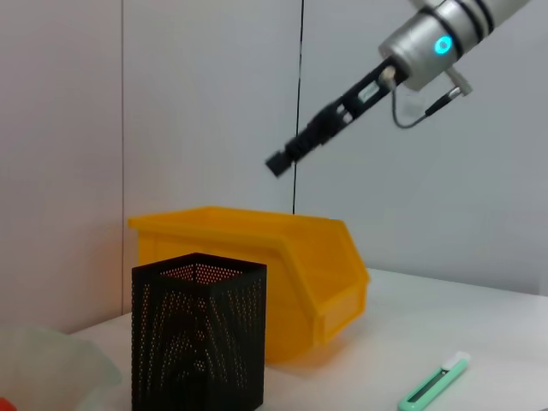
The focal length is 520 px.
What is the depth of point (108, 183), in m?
0.574
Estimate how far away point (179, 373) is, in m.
0.353
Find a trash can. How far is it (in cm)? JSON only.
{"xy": [291, 275], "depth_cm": 44.7}
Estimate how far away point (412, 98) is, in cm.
82.4
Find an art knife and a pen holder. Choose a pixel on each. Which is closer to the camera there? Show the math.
Art knife: pixel (435, 384), depth: about 43.3 cm
Pen holder: pixel (198, 337), depth: about 34.3 cm
Compare the depths: 34.3 < 43.3
Closer to the camera: pen holder
